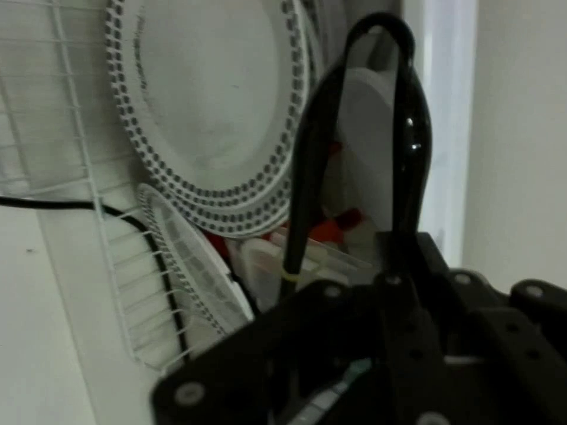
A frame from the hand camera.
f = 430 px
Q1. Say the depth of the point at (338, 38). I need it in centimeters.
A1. 34.7 centimeters

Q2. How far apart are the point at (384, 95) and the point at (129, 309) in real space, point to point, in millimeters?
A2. 515 millimeters

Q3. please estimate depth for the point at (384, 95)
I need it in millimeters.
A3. 319 millimeters

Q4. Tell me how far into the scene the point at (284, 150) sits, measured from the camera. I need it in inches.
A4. 14.8 inches

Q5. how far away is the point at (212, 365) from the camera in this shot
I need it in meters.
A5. 0.093 meters

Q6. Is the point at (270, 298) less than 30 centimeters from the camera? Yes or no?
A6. No

